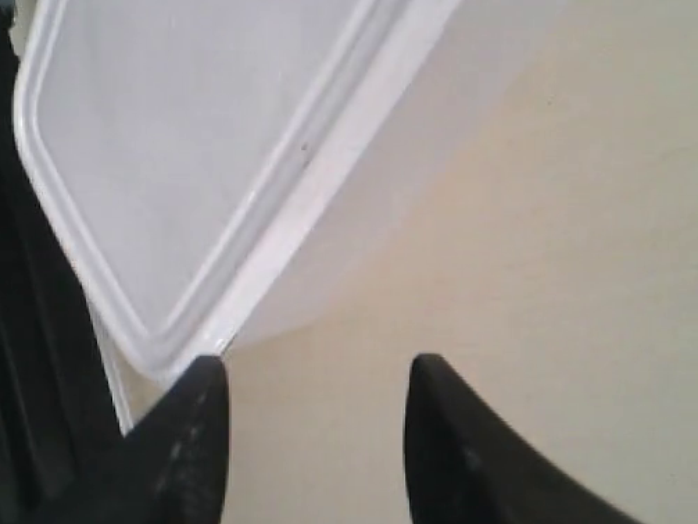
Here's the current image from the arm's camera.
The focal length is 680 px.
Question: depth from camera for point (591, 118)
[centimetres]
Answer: roughly 17.1 centimetres

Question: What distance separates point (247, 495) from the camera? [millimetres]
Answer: roughly 282 millimetres

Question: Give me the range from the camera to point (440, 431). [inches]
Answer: roughly 3.8 inches

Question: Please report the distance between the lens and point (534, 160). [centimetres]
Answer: roughly 18.3 centimetres

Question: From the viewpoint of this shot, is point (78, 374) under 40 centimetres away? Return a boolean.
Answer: true

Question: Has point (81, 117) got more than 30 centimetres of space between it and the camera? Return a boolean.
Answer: false

